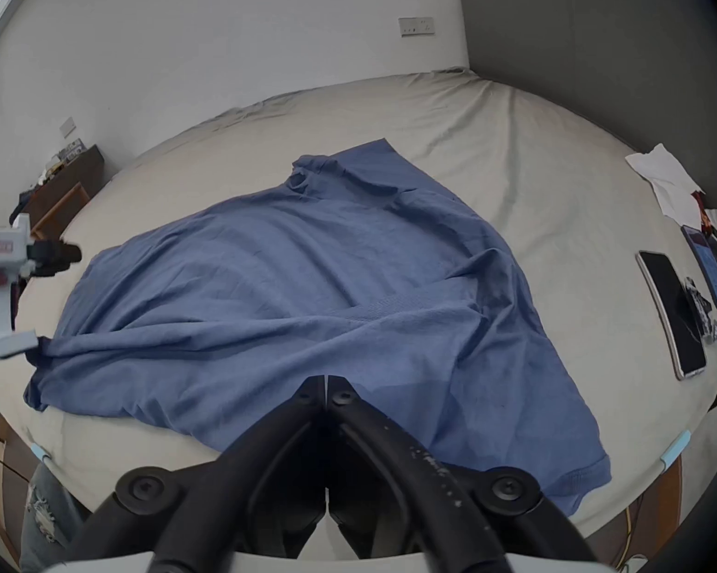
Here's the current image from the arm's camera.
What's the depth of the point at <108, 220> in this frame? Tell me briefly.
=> Looking through the camera, the point at <108, 220> is about 18.8 in away.
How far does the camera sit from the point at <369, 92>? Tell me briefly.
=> The point at <369, 92> sits 29.4 in from the camera.
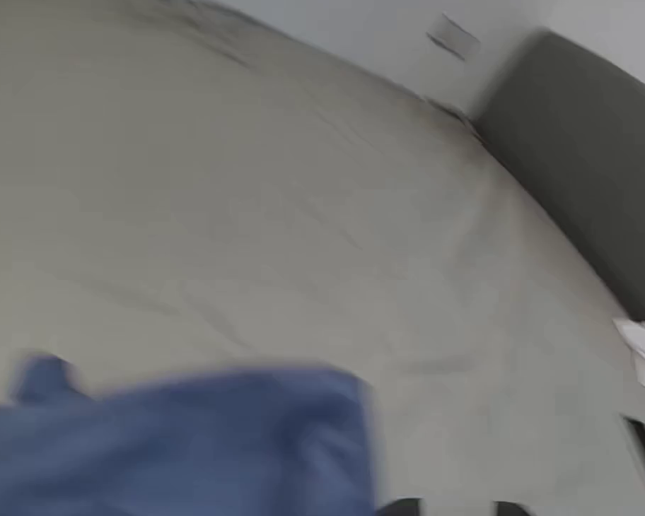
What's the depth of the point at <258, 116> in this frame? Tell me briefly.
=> Looking through the camera, the point at <258, 116> is about 25.0 in away.
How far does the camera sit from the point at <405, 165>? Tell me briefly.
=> The point at <405, 165> sits 30.8 in from the camera.
